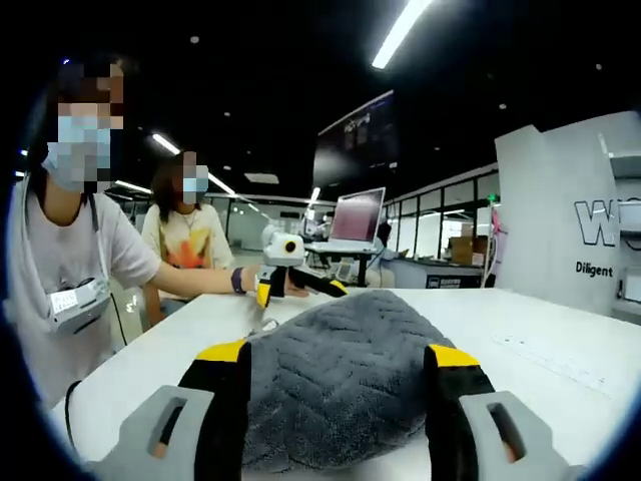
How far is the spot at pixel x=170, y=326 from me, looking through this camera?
0.241 m
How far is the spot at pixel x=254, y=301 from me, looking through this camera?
0.443 m
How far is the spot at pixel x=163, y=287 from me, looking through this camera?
0.422 m
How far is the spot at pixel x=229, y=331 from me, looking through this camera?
0.281 m
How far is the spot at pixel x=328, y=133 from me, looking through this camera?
1.006 m
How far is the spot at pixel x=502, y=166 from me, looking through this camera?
1.904 m
